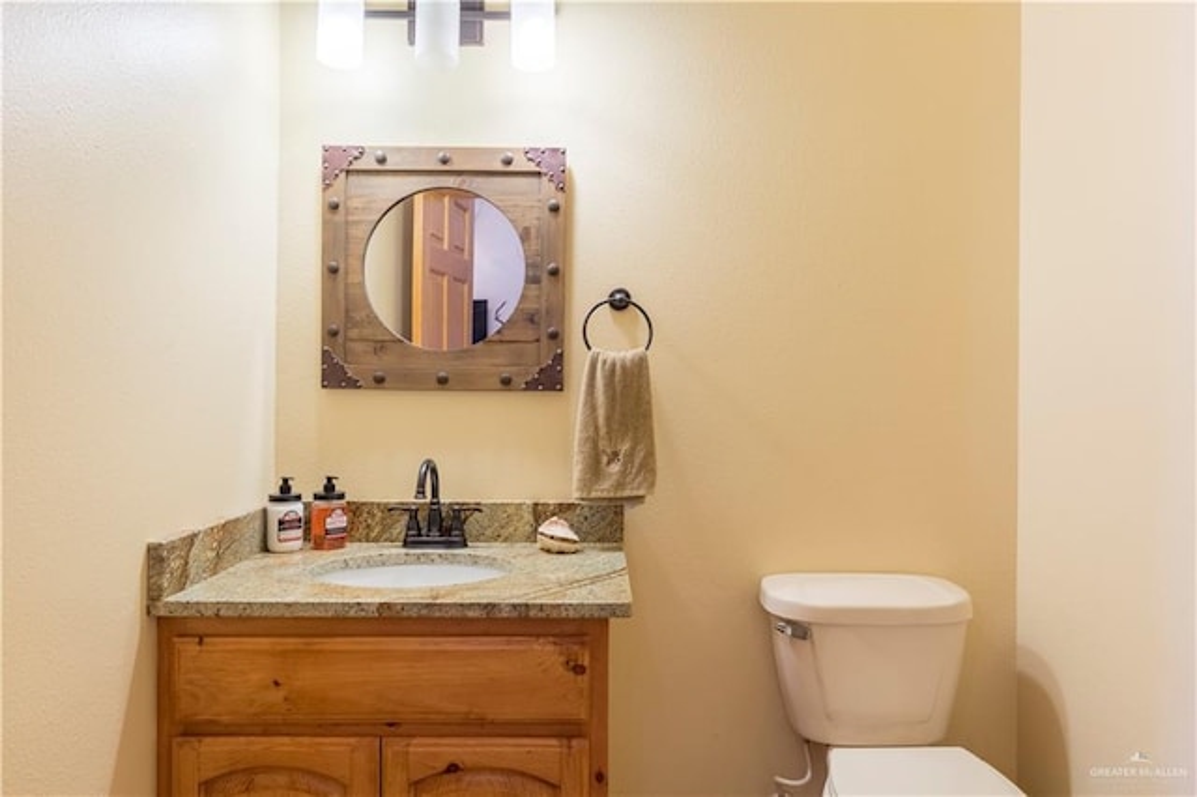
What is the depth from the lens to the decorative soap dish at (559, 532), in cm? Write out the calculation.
Edges: (536, 540), (580, 540)
Real size across the line of sight ≈ 9.8 cm
Size in the image = 580 - 536 = 44 px
Focal length ≈ 670 px
Depth = focal length · real size / size in the image = 670 · 9.8 / 44 = 149.2 cm
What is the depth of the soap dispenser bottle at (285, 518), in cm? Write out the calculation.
Edges: (285, 476), (284, 553)
Real size across the line of sight ≈ 16.8 cm
Size in the image = √((285 - 284)² + (553 - 476)²) = 77 px
Depth = focal length · real size / size in the image = 670 · 16.8 / 77 = 146.2 cm
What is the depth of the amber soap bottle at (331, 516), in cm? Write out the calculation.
Edges: (329, 475), (329, 550)
Real size across the line of sight ≈ 16.8 cm
Size in the image = 550 - 475 = 75 px
Depth = focal length · real size / size in the image = 670 · 16.8 / 75 = 150.1 cm
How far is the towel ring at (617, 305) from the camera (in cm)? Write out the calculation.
Edges: (581, 325), (654, 325)
Real size across the line of sight ≈ 17.5 cm
Size in the image = 654 - 581 = 73 px
Depth = focal length · real size / size in the image = 670 · 17.5 / 73 = 160.6 cm
